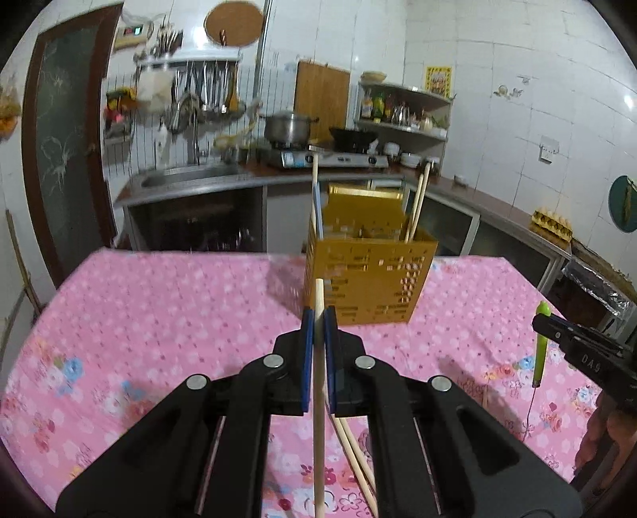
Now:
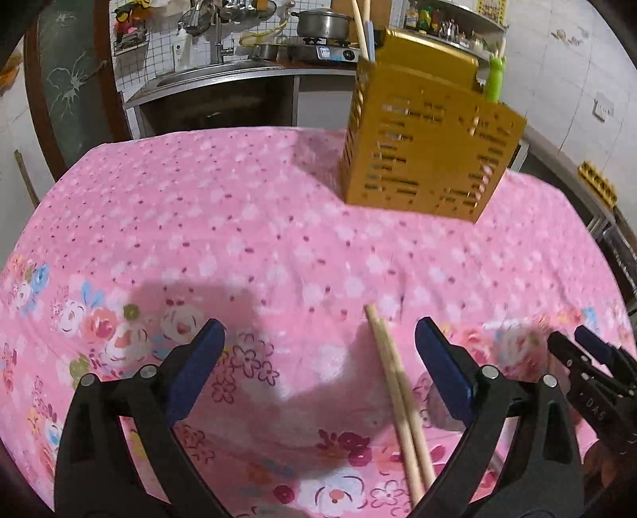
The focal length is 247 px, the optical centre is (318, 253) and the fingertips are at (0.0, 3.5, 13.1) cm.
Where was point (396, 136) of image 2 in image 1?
[336, 282]
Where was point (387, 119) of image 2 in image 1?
[328, 273]
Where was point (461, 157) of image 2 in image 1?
[386, 284]
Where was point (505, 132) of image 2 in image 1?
[419, 258]
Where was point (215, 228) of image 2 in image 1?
[220, 349]
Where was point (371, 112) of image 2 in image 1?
[317, 271]
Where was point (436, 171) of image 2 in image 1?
[369, 296]
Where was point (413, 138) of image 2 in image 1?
[348, 281]
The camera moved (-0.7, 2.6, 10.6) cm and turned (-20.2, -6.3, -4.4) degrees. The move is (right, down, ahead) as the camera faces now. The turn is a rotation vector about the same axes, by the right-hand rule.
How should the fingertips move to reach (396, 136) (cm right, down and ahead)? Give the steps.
Same point in image 1: (336, 282)
Lens distortion: too large to triangulate
Depth by eye ≈ 16.7 cm
Right of the camera ≈ 6.0 cm
Down from the camera ≈ -9.0 cm
From the fingertips = (right, down, depth) - fingertips = (6.0, -9.0, 16.7) - (0.0, 3.5, 13.1) = (6.0, -12.5, 3.6) cm
Would the fingertips close on that exact spot? no
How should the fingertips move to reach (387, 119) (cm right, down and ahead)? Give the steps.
Same point in image 1: (328, 273)
Lens distortion: too large to triangulate
Depth by eye ≈ 15.7 cm
Right of the camera ≈ 5.1 cm
Down from the camera ≈ -9.9 cm
From the fingertips = (right, down, depth) - fingertips = (5.1, -9.9, 15.7) - (0.0, 3.5, 13.1) = (5.1, -13.4, 2.6) cm
Would the fingertips close on that exact spot? no
